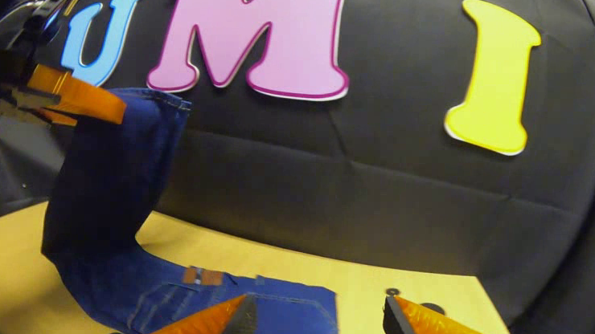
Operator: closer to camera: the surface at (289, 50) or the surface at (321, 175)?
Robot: surface at (289, 50)
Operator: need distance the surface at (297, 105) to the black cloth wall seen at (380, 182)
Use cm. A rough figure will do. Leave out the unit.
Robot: 19
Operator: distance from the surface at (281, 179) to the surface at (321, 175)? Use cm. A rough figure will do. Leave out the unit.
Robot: 7
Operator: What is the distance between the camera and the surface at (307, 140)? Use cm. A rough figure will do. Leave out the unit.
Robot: 41
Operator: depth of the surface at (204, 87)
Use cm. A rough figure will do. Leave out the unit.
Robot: 42
